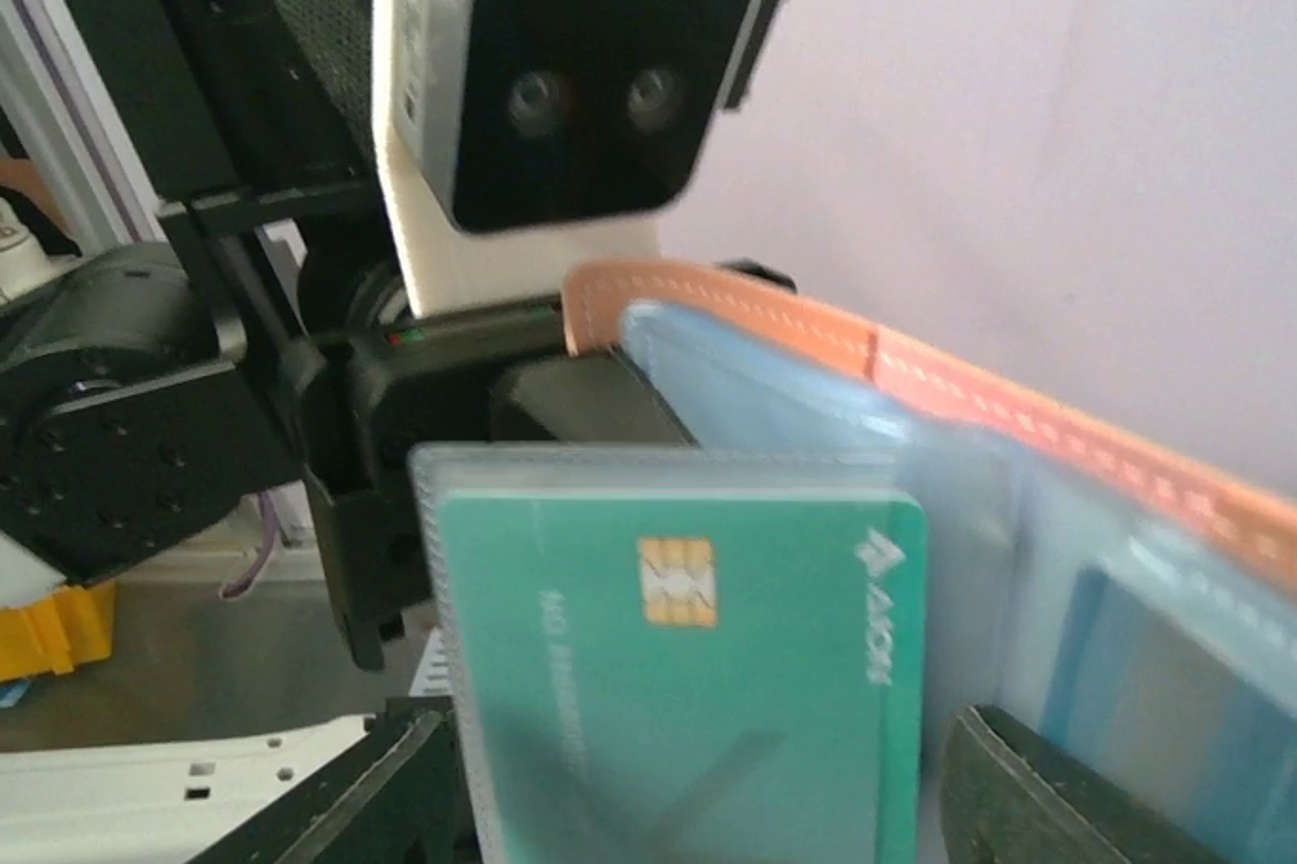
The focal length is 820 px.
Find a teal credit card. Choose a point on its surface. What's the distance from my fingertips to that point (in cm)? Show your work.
Where the fingertips would meet: pixel (707, 753), depth ~ 9.5 cm
Teal credit card: pixel (684, 608), depth ~ 8.7 cm
Forward = object depth - fingertip depth = 8.7 - 9.5 = -0.8 cm
Right of the fingertips ~ -0.3 cm
Down from the fingertips ~ -1.8 cm
Distance = sqrt(forward**2 + right**2 + down**2) = sqrt((-0.8)**2 + (-0.3)**2 + (-1.8)**2) = 2.0 cm
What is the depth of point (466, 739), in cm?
10.1
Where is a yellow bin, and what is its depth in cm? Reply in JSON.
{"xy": [40, 637], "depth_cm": 53.9}
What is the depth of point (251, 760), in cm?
31.4
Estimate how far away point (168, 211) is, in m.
0.17
